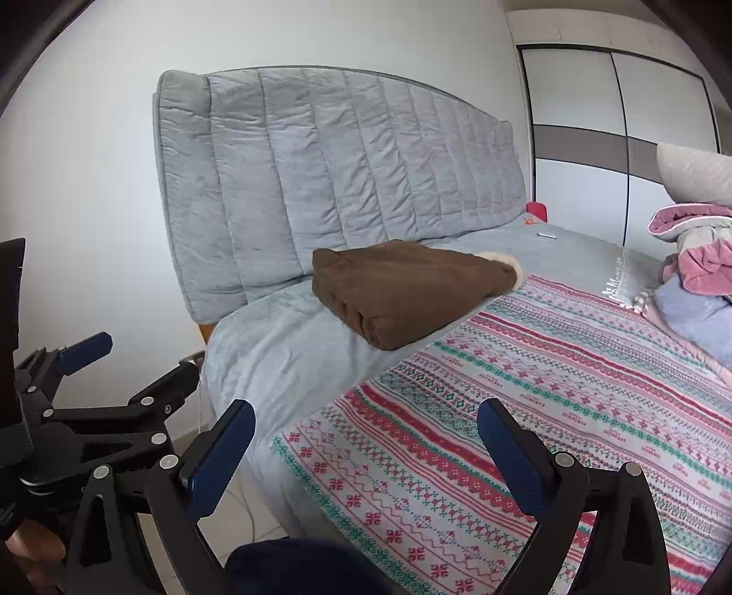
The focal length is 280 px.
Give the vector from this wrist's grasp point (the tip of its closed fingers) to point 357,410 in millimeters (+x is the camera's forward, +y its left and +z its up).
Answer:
(224, 14, -79)

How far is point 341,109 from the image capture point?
60.8 centimetres

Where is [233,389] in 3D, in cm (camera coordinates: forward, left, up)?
(41.6, 21.9, -11.1)

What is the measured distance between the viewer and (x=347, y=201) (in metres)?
0.666

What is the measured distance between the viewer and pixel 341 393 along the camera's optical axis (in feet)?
1.262

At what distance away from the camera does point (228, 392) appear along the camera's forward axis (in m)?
0.413

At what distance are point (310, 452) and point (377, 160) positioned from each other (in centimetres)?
73.9

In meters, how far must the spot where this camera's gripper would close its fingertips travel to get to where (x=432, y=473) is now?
0.195

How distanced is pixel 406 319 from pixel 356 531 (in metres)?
0.325

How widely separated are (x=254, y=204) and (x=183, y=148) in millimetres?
212

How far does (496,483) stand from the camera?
0.238 metres

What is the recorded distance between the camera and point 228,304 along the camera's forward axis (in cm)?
53.8

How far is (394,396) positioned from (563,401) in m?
0.250

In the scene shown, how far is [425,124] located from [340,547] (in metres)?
1.126

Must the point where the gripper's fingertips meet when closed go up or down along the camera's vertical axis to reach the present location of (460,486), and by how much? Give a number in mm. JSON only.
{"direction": "down", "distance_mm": 134}

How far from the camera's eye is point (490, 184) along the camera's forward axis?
1.101 metres

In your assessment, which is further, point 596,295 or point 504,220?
point 504,220

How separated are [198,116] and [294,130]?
0.782 feet

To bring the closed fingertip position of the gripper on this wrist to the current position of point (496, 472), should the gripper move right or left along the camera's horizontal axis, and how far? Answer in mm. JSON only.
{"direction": "right", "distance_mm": 138}

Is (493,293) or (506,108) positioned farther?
(506,108)

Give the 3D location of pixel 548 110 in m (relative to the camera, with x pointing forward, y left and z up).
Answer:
(1.392, -1.416, 1.645)

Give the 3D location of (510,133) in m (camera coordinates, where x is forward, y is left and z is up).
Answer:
(1.237, -0.848, 1.108)

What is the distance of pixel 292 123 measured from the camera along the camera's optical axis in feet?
1.776

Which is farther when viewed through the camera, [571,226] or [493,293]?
[571,226]

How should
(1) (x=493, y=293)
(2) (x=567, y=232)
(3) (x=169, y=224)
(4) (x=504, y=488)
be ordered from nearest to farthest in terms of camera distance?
(4) (x=504, y=488) < (3) (x=169, y=224) < (1) (x=493, y=293) < (2) (x=567, y=232)

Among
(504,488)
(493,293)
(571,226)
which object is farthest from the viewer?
(571,226)

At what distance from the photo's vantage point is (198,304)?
501 millimetres
